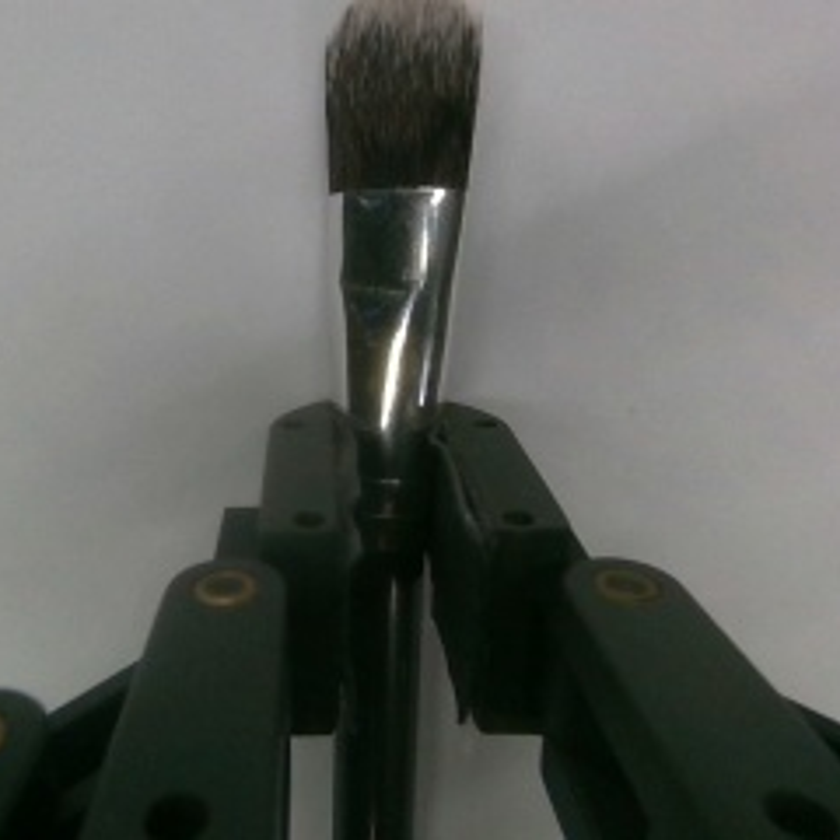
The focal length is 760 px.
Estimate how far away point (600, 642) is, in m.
0.061
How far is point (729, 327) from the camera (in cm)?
10.7
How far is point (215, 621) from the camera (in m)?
0.064
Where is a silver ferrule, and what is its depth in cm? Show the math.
Position in the image: (397, 225)
Endpoints: (399, 190), (399, 481)
Size in pixels = 481 - 190 = 291 px
Physical size ≈ 3.1 cm
Distance from the camera = focal length · physical size / size in pixels = 760 · 3.1 / 291 = 8.1 cm
